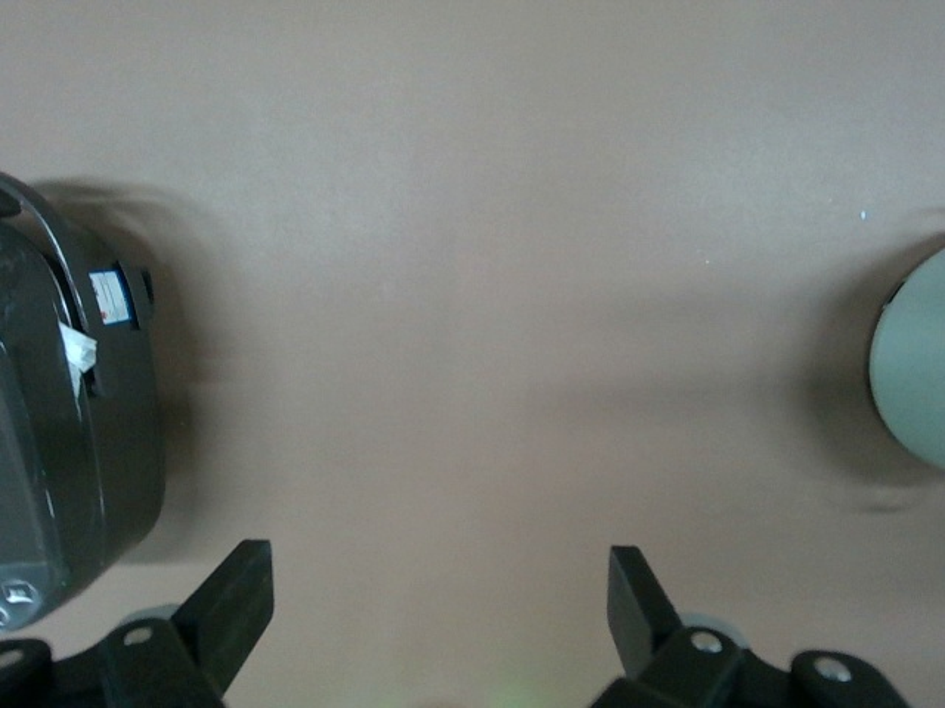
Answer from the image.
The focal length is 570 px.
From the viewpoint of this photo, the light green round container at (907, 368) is 52.1 cm away.
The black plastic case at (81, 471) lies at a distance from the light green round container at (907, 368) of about 72.8 cm.
